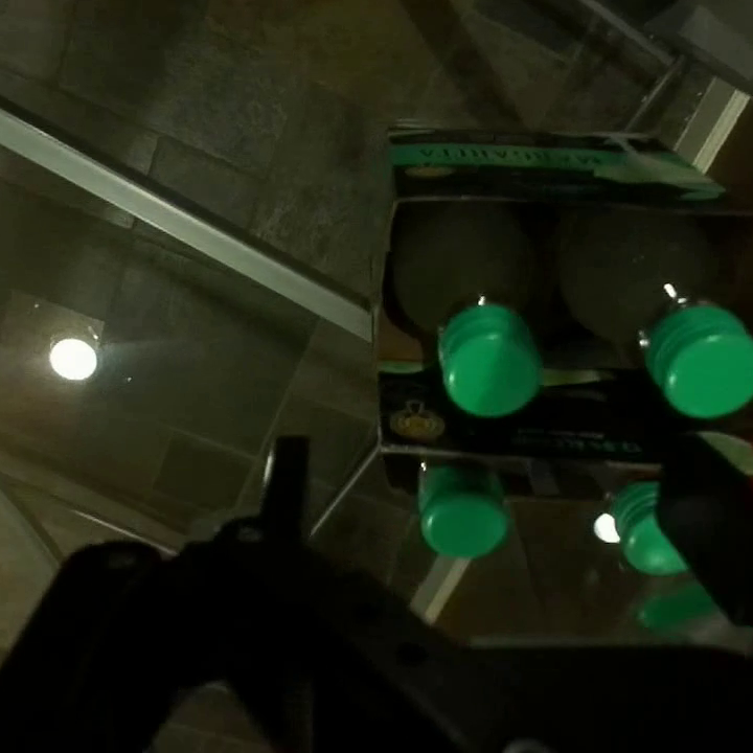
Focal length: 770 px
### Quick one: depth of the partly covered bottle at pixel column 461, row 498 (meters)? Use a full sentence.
Measured from the camera, the partly covered bottle at pixel column 461, row 498 is 0.214m away.

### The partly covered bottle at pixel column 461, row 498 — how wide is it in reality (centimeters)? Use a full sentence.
Measured across, the partly covered bottle at pixel column 461, row 498 comes to 2.5cm.

